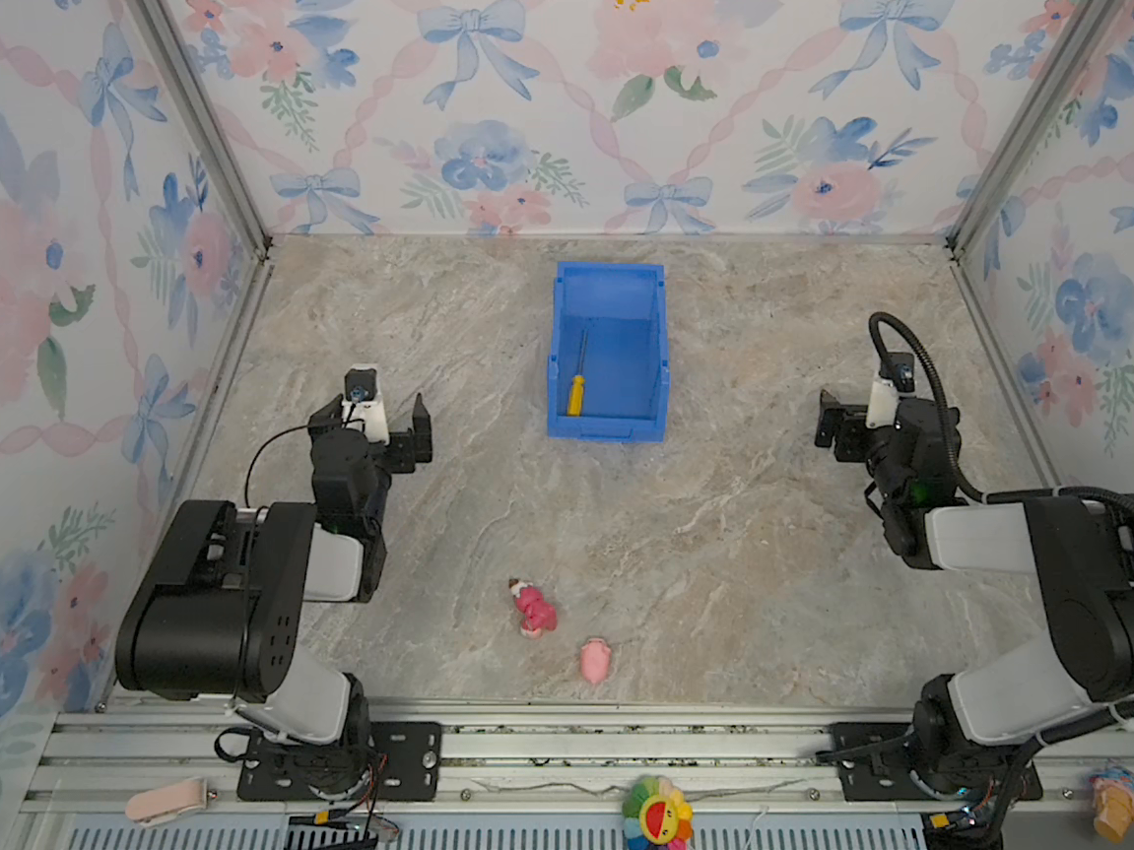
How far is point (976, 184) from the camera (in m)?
1.17
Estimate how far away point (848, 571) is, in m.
0.88
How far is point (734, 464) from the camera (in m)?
0.97
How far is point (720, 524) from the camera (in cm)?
92.2
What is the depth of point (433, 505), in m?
0.94
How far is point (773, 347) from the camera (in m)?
1.10
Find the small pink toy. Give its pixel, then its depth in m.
(596, 658), 0.805 m
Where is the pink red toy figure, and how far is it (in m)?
(537, 616), 0.819 m
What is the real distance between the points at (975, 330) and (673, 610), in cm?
64.7
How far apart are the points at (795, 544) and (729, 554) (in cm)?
8.2
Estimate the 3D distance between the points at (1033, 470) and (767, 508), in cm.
37.6
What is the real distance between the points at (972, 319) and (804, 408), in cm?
33.4
